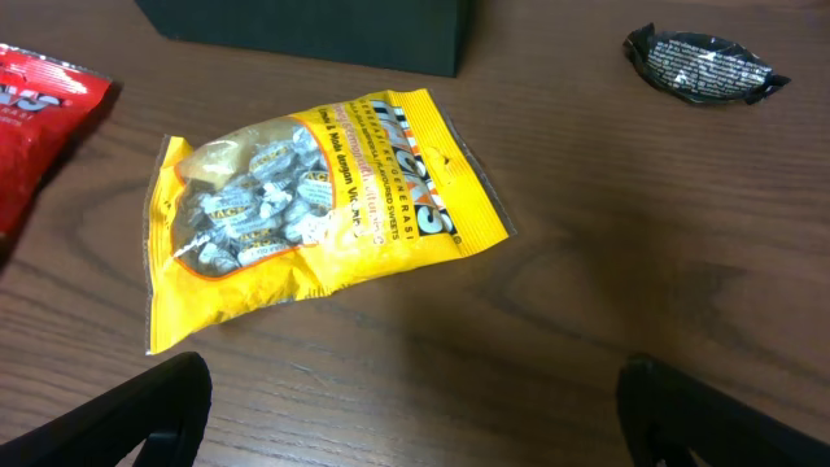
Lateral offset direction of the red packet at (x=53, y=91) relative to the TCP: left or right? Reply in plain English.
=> Horizontally, the red packet at (x=53, y=91) is offset from the gripper to the left.
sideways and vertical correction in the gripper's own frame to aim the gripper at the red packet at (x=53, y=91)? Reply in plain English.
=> Aligning the claw with the red packet at (x=53, y=91) in the gripper's frame takes 21.2 cm to the left and 4.4 cm up.
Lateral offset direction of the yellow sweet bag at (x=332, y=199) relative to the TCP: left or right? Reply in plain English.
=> Horizontally, the yellow sweet bag at (x=332, y=199) is offset from the gripper to the left.
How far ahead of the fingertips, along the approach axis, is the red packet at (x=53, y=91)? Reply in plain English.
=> The gripper's remaining advance to be level with the red packet at (x=53, y=91) is 18.4 cm.
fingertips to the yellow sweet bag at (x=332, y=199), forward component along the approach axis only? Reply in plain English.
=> Looking down the gripper's axis, the fingertips are behind the yellow sweet bag at (x=332, y=199) by 10.5 cm.
